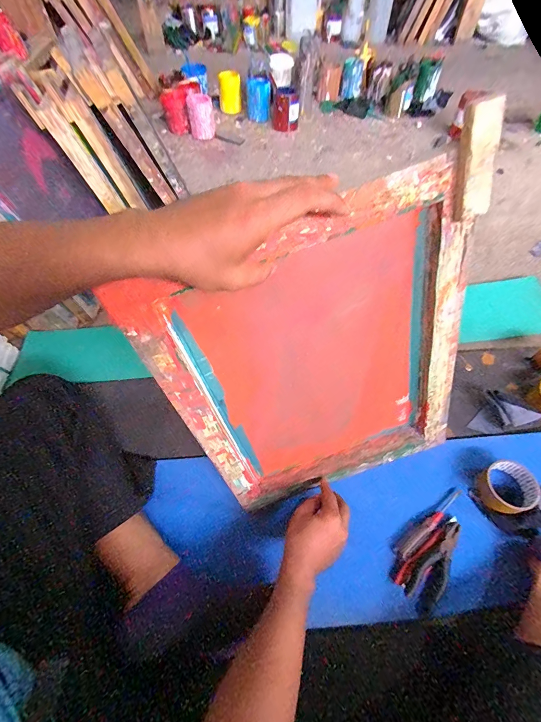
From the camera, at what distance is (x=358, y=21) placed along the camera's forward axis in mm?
1806

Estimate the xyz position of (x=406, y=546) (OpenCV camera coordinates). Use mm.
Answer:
(227, 309, 562)

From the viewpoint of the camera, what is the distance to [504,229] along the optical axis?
1012 millimetres

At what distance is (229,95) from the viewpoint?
142.0 cm

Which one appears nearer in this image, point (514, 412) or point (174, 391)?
point (174, 391)

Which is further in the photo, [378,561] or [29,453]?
[29,453]

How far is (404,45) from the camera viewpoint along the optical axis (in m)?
1.803

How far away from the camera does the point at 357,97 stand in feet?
4.955

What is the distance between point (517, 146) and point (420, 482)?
1.407m

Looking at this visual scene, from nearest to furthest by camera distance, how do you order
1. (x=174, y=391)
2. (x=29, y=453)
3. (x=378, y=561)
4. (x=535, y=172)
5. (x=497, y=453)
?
(x=174, y=391), (x=378, y=561), (x=497, y=453), (x=29, y=453), (x=535, y=172)

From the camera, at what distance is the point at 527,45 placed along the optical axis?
168.5 centimetres

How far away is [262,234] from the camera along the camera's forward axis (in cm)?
27.2

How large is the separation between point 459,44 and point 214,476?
2465 millimetres

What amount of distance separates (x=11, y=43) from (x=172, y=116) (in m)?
0.546

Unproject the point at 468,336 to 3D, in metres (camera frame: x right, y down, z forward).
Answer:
(0.481, -0.060, 0.820)

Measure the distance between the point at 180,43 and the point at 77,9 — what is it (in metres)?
0.884

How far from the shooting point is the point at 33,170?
2.456ft

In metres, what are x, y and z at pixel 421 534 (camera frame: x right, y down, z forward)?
(0.255, 0.292, 0.568)

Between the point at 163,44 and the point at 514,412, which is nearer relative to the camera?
the point at 514,412

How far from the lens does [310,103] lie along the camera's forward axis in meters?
1.488

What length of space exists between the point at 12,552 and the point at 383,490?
71.2 centimetres

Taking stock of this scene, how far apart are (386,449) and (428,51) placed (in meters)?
2.282

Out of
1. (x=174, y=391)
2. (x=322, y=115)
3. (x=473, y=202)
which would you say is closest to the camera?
(x=473, y=202)
